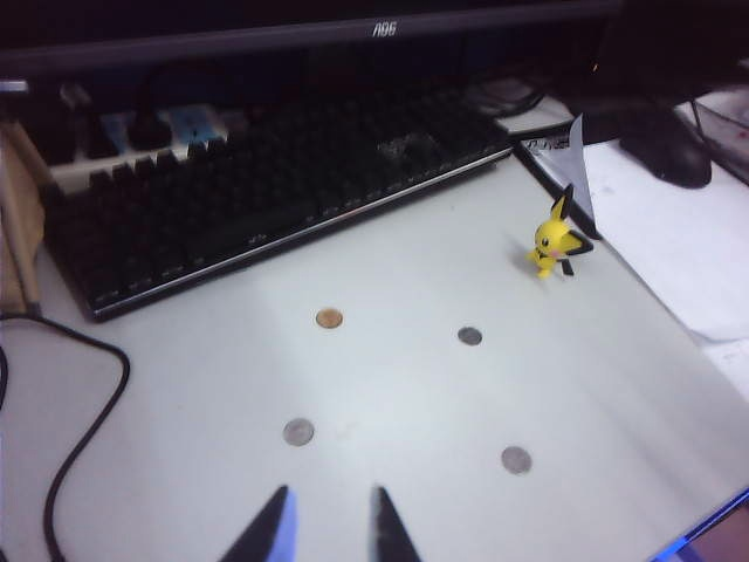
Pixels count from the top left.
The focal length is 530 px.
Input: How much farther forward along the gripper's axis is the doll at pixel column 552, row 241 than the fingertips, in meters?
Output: 0.340
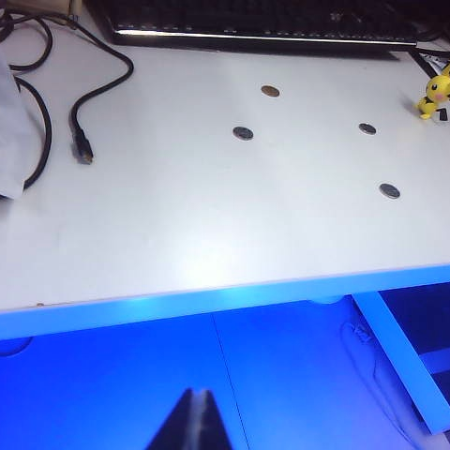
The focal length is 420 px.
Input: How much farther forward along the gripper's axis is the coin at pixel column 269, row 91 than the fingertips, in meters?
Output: 0.406
